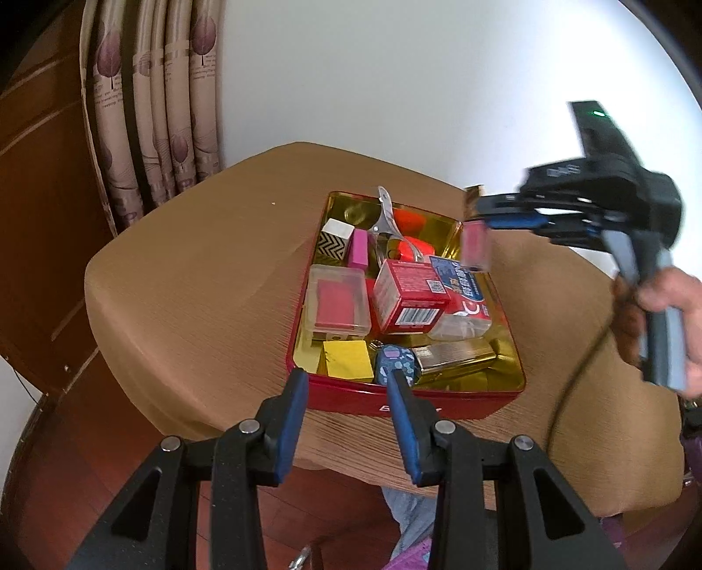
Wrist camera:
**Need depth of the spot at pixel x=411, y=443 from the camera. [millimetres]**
73

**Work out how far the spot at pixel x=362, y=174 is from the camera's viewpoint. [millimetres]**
514

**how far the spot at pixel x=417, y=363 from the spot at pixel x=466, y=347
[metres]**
0.056

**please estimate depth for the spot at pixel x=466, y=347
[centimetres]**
22.3

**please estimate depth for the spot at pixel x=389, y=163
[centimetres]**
60.1

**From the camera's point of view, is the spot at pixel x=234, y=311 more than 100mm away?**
yes

